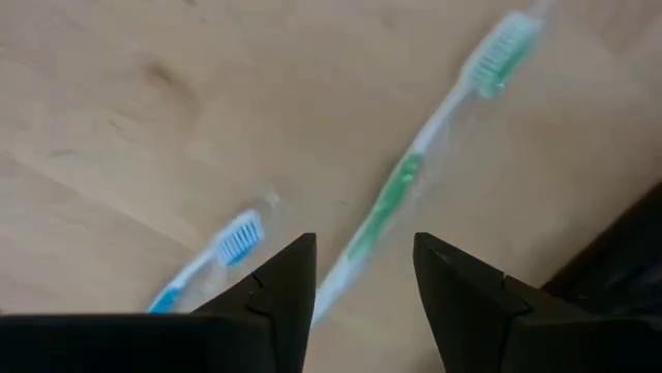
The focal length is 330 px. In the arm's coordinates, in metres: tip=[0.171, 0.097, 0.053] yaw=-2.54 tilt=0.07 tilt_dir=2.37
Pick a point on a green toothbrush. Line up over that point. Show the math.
Green toothbrush: at (391, 195)
Going straight down, the gripper lands at: (352, 172)
Offset right in the image ≈ 0.020 m
Offset up in the image ≈ -0.013 m
Image right, in the arm's axes = (cos(yaw), sin(yaw)) = (cos(-2.54), sin(-2.54)) = (-0.824, -0.566)
Image up, in the arm's axes = (-sin(yaw), cos(yaw)) = (0.566, -0.824)
Move = offset right * image right + offset up * image up = 0.020 * (-0.824, -0.566) + (-0.013) * (0.566, -0.824) = (-0.024, -0.001) m
Target = tip + move = (0.171, 0.097) + (-0.024, -0.001) = (0.147, 0.096) m
Length of the move = sqrt((-0.024)^2 + (-0.001)^2) = 0.024 m
Already lined up (within 0.02 m)? 0.024 >= 0.02, so no
